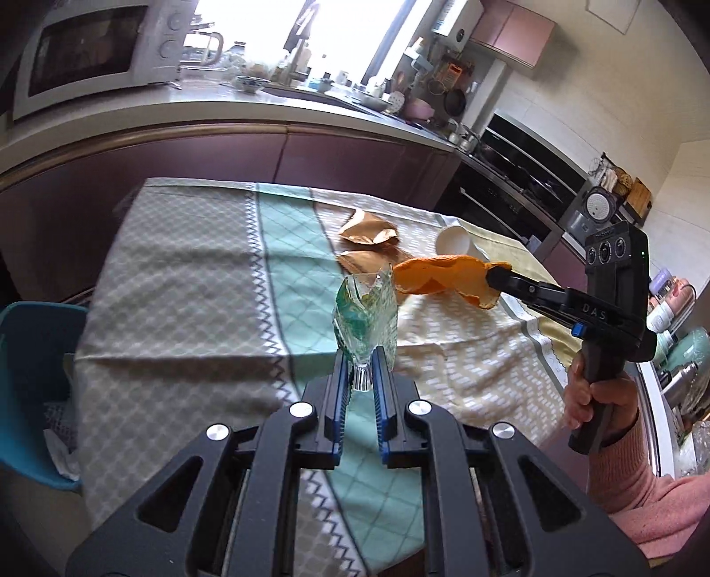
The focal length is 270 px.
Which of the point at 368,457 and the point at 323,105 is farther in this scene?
the point at 323,105

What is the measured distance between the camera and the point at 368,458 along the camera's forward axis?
16.3 cm

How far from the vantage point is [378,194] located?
1.227 m

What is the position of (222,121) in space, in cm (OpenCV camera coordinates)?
(-27.8, -33.7, 43.4)

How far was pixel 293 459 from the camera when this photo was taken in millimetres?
63

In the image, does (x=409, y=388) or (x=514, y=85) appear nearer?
(x=409, y=388)

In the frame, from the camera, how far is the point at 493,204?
1.600 metres

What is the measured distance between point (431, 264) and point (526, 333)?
28.7 cm

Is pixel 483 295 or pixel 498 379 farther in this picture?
pixel 498 379

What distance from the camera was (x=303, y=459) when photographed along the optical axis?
63 mm

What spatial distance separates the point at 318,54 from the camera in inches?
36.50

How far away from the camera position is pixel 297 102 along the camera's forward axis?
2.007 feet

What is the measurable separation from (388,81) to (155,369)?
1916 millimetres

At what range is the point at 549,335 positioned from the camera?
1.344 ft

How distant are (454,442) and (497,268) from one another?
0.174m

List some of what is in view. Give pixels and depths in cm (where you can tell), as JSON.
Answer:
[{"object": "clear green plastic wrapper", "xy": [366, 317]}, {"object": "blue bin", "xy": [31, 390]}, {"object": "kitchen counter", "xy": [266, 111], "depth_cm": 49.2}]

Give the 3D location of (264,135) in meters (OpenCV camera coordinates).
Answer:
(-0.220, -0.355, 0.544)

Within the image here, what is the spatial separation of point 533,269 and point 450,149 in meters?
1.232
